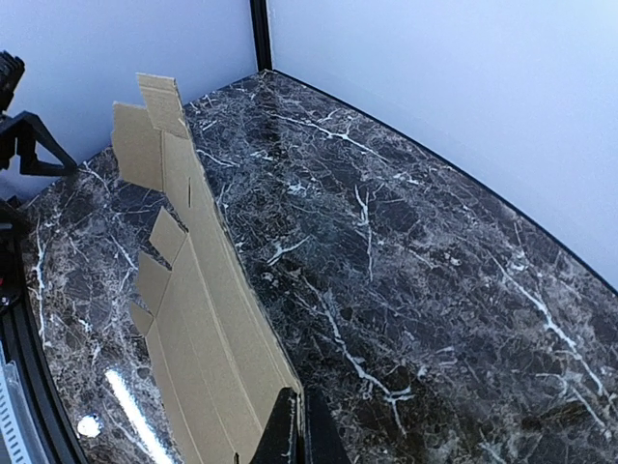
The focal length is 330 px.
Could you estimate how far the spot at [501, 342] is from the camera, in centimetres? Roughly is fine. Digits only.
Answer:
35
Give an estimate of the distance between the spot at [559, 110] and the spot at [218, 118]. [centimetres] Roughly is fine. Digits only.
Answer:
63
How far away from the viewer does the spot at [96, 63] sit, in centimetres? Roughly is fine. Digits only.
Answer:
53
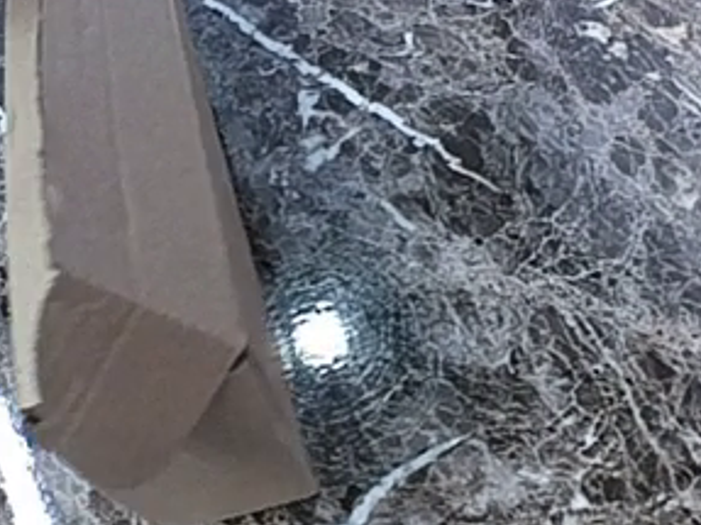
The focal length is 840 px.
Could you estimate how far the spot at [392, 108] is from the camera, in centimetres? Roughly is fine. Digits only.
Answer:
33
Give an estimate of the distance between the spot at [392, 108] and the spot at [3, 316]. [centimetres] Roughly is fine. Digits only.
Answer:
17
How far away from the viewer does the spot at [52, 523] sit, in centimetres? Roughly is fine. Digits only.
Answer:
25
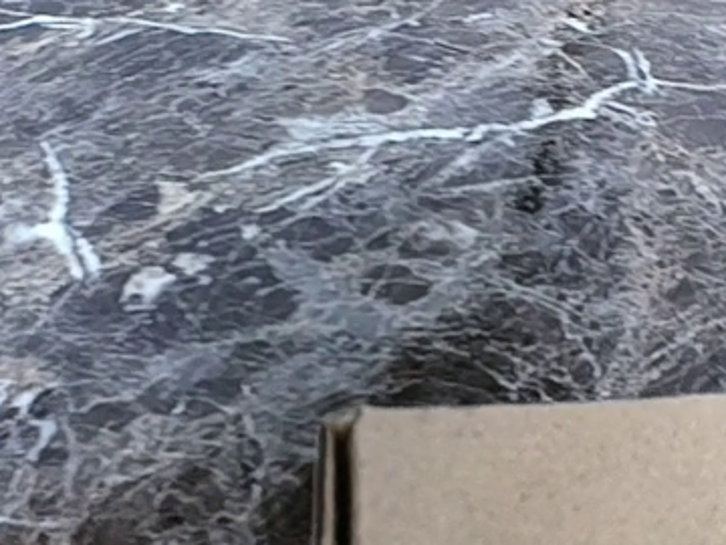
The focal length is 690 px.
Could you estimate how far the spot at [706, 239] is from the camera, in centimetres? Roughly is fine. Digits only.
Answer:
21
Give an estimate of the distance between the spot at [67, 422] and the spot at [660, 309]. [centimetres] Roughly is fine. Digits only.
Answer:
17
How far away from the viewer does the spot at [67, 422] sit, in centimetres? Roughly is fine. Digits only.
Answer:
16
